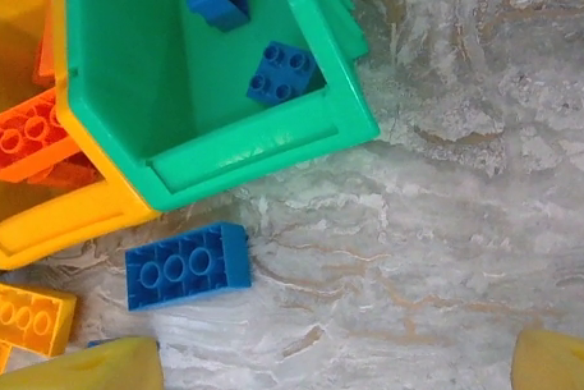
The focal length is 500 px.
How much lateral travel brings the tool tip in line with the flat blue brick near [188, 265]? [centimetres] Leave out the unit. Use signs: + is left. 7.1
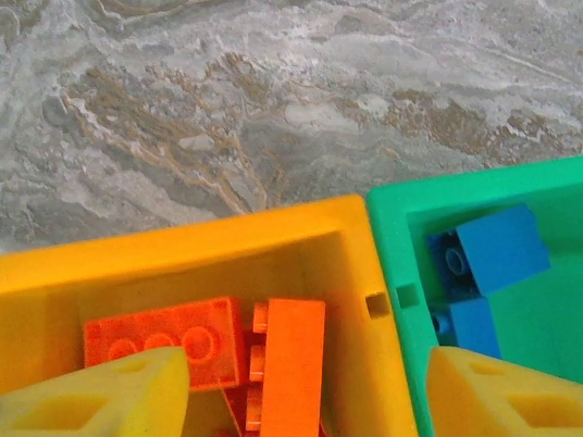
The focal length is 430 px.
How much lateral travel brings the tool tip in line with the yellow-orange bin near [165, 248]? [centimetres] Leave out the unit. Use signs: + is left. 4.0
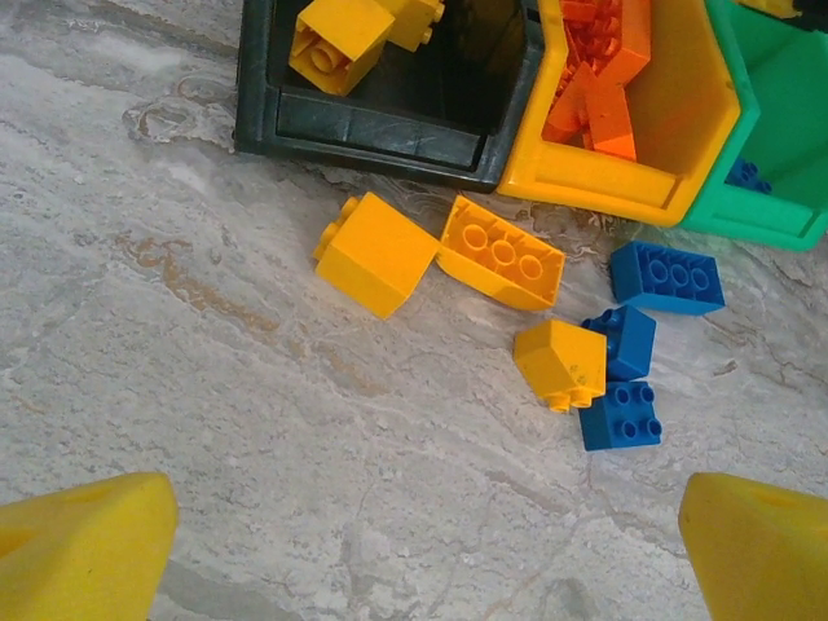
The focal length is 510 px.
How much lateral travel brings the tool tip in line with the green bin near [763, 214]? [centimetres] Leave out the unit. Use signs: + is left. -20.5
